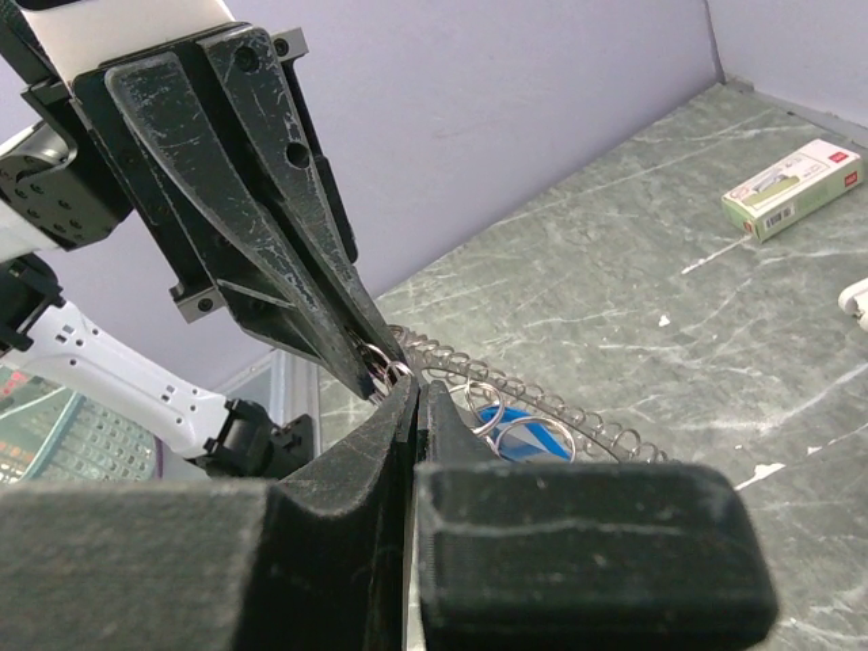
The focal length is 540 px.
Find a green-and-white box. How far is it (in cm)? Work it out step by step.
Location: (818, 172)
Endpoints: (779, 161), (810, 212)
Span in the image = sqrt((810 - 779)^2 + (212 - 161)^2) = 60 px
Real span ≈ 6.2 cm
Depth = focal length * real span / span in the image = 540 * 6.2 / 60 = 55.8 cm
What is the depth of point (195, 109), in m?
0.165
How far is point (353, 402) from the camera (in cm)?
71.9
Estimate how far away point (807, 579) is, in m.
0.357
